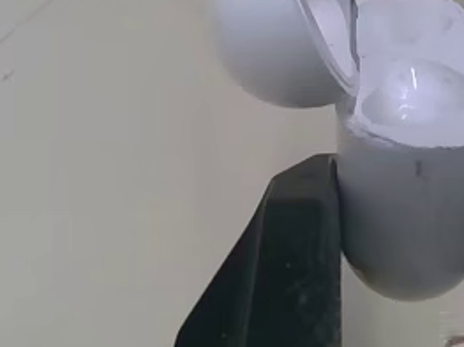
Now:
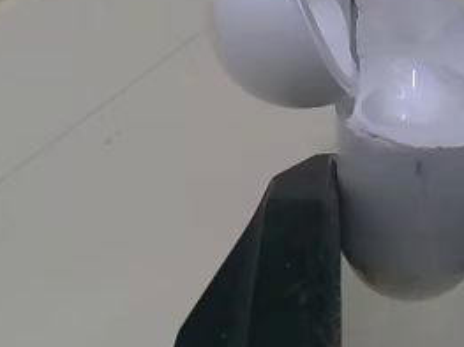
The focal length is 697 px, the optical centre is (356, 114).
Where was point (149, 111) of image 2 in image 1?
[45, 50]
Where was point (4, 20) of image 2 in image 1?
out of view
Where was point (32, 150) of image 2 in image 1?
out of view
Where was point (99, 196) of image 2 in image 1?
out of view
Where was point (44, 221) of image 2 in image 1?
out of view
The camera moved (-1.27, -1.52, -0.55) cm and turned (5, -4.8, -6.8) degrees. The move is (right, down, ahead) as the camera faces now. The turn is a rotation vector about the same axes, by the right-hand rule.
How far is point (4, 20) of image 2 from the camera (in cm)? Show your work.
In image 1: out of view, so can't triangulate
Depth ~ 41.5 cm
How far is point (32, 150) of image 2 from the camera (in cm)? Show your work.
In image 1: out of view, so can't triangulate
Depth ~ 30.1 cm
